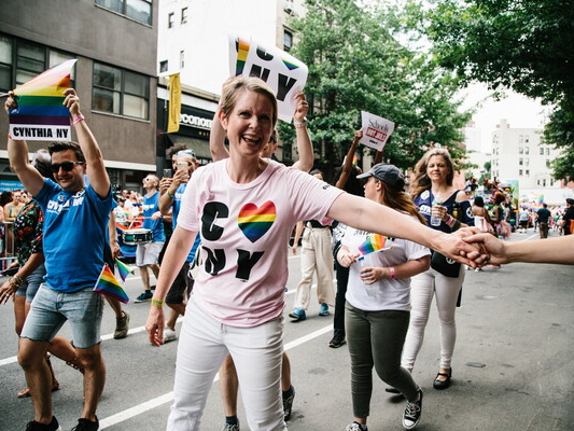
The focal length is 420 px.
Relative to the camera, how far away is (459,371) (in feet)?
14.8

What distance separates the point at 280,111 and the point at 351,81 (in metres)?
22.2

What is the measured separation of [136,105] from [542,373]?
18.9 meters

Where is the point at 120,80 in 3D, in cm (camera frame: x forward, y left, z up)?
(1849, 721, 585)

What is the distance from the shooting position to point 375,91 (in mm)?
24031

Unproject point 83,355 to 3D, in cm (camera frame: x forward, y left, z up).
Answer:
(305, 145, -99)

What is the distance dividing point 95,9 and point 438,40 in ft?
45.7

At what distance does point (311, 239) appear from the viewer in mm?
6662

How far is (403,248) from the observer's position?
3185 millimetres

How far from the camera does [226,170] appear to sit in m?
2.33

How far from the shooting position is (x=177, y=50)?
30612mm

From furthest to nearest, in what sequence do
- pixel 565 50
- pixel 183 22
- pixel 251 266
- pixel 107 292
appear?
pixel 183 22 > pixel 565 50 > pixel 107 292 > pixel 251 266

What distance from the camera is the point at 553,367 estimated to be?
462 centimetres

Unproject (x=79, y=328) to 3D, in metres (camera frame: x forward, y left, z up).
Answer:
(3.04, 1.48, -0.80)

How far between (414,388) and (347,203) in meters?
1.96

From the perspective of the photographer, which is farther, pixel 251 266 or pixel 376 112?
pixel 376 112

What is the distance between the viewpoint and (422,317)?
3972 mm

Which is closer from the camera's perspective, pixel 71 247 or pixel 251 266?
pixel 251 266

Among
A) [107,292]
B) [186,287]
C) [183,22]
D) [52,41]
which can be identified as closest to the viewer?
[107,292]

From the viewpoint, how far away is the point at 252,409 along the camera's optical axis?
2096 mm

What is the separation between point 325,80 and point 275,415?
2334 centimetres

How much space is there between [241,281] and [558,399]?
346 centimetres

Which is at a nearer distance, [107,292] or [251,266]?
[251,266]
